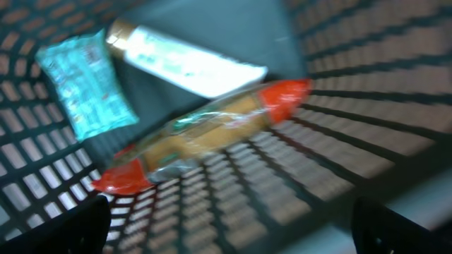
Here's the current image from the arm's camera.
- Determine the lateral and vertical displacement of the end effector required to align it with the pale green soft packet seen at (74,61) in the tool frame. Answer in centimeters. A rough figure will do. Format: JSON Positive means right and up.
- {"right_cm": -20, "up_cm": 2}
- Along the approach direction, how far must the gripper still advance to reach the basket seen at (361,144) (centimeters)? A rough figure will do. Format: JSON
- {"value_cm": 10}
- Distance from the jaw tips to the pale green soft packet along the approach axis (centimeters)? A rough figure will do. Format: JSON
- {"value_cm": 23}
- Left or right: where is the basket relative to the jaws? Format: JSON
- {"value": "right"}
